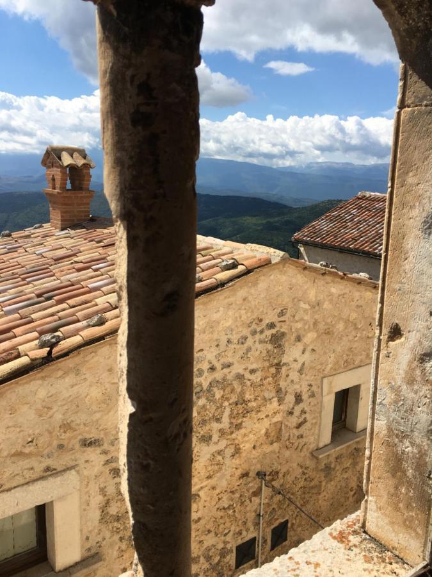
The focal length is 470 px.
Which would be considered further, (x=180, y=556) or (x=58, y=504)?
(x=58, y=504)

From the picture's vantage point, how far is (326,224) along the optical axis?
52.5 feet

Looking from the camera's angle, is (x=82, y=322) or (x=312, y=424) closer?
(x=82, y=322)

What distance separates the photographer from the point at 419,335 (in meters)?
2.53

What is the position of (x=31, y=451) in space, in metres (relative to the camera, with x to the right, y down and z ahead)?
(-1.47, 1.29, 3.75)

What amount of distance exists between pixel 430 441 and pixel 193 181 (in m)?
2.01

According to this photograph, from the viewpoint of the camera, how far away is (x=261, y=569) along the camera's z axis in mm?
2711

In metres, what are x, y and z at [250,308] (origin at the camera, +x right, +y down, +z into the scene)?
(0.36, 0.21, 4.89)

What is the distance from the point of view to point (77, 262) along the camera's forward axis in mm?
6098

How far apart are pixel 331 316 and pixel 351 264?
898 cm

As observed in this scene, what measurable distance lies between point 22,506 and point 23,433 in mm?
622

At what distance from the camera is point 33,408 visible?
12.1 feet

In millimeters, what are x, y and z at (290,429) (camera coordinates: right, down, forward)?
(908, 1711, 5699)

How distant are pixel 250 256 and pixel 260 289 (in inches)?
17.3

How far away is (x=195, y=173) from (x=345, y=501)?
6307 millimetres

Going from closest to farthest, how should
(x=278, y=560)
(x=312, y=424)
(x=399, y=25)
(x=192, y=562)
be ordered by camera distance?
(x=399, y=25)
(x=278, y=560)
(x=192, y=562)
(x=312, y=424)

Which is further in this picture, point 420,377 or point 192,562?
point 192,562

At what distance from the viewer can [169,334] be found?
1.56 metres

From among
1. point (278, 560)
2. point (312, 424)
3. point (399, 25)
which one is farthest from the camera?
point (312, 424)

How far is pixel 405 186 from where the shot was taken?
8.23ft

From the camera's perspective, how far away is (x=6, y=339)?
387 centimetres

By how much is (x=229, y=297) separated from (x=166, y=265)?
3.22 meters

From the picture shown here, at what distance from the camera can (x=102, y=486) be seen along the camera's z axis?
4.22 m
